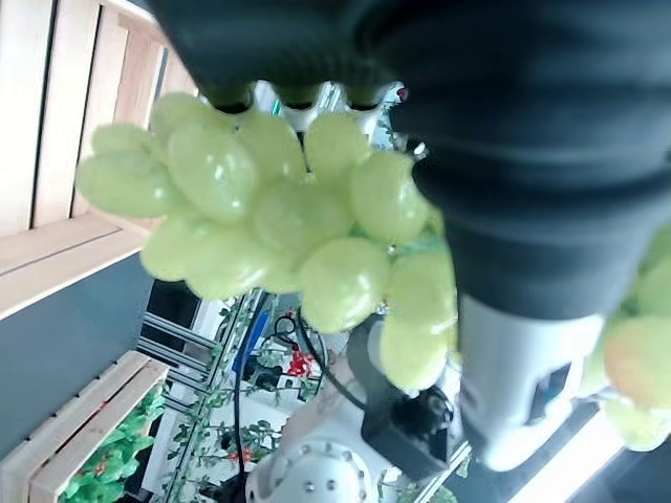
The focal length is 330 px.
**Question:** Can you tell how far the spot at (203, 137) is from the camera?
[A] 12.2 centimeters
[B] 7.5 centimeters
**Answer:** [A] 12.2 centimeters

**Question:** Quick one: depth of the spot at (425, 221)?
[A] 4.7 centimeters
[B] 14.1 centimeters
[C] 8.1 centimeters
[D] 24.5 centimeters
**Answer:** [B] 14.1 centimeters

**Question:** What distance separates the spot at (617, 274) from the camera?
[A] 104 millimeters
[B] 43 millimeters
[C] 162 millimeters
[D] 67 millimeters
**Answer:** [D] 67 millimeters

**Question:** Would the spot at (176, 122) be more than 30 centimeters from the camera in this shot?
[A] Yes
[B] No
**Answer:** [B] No

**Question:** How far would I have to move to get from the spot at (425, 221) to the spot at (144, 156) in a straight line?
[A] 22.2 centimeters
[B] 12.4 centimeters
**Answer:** [B] 12.4 centimeters

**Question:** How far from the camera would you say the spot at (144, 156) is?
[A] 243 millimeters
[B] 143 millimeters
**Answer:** [B] 143 millimeters

